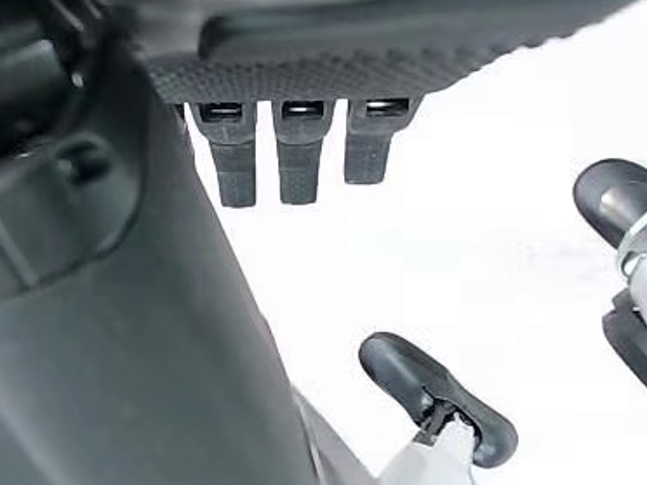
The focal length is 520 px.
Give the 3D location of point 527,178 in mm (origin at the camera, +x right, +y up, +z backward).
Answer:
(205, 66, -587)

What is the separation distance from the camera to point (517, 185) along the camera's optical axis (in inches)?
23.23

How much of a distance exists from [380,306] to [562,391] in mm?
204

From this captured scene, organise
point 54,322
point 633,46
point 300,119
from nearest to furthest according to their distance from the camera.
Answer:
point 54,322 → point 300,119 → point 633,46

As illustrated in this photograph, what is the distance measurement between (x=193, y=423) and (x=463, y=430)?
1.890 ft

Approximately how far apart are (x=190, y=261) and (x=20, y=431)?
0.097 ft

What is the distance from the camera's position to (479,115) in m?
0.59

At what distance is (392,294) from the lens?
0.63 m

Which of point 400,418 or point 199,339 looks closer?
point 199,339

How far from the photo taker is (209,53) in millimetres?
62

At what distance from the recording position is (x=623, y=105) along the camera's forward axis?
1.841 feet

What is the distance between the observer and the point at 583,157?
1.883 ft

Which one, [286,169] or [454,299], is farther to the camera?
[454,299]

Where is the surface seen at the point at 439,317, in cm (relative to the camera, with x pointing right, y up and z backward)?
(12.6, -8.5, -61.9)

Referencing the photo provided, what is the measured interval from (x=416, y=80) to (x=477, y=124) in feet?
1.78

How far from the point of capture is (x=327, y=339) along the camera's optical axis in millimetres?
661

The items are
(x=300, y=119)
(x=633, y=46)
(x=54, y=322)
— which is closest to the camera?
(x=54, y=322)

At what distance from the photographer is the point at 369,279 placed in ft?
2.09

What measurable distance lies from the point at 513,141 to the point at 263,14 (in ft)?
1.88

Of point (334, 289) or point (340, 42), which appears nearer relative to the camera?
point (340, 42)

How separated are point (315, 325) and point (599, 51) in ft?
1.35

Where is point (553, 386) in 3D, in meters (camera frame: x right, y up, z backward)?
(0.236, -0.153, -0.594)

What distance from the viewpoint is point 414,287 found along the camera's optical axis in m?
0.62
